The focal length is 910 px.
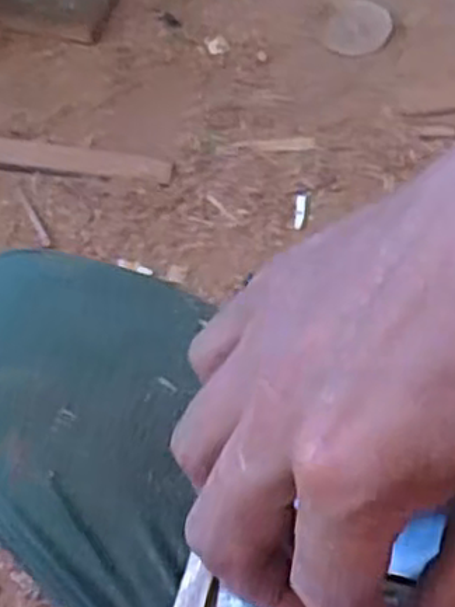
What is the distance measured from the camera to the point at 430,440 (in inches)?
7.27

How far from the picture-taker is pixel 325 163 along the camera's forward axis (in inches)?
36.65

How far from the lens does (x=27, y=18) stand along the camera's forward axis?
1.018m

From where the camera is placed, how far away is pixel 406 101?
99.7 cm

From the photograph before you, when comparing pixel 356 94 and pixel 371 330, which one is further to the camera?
pixel 356 94

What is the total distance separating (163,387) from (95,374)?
27 millimetres

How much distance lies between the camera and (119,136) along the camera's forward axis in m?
0.930

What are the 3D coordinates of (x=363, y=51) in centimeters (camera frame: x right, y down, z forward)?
(15.2, -28.7, 105.8)

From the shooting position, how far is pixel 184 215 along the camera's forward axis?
2.910 feet

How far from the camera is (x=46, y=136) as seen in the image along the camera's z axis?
922mm

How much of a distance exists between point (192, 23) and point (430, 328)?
92.6 centimetres

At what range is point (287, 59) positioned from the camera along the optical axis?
3.389ft

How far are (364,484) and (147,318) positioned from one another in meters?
0.193

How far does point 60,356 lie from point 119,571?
0.288 ft

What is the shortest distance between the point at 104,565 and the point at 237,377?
15.8 cm

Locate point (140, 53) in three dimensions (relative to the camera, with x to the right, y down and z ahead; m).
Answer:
(-0.098, -0.278, 1.013)

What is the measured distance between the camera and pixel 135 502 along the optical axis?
345mm

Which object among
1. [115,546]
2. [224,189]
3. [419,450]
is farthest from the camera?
[224,189]

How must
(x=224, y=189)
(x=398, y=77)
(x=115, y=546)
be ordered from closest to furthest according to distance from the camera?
(x=115, y=546), (x=224, y=189), (x=398, y=77)

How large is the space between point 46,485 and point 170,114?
67.0 cm

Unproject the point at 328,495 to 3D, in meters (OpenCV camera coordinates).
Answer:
(0.020, 0.039, 0.189)

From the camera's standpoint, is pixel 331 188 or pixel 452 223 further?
pixel 331 188
